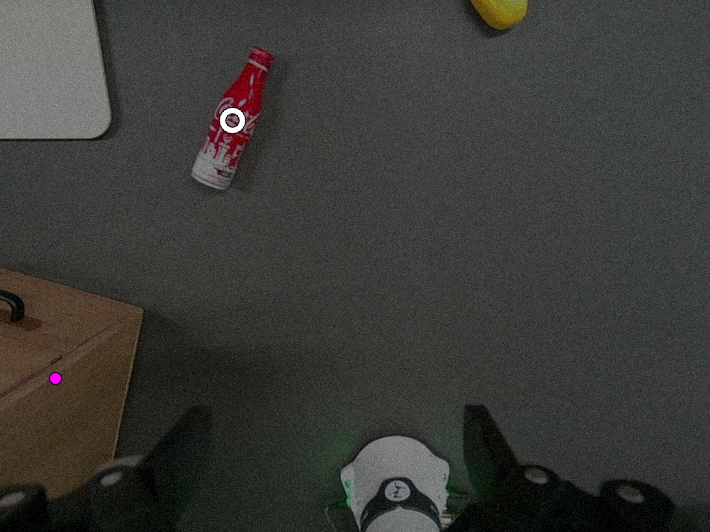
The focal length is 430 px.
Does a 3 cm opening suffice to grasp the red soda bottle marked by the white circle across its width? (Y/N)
N
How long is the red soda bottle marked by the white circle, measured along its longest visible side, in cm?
19.4 cm
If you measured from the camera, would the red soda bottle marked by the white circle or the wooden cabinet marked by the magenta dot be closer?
The wooden cabinet
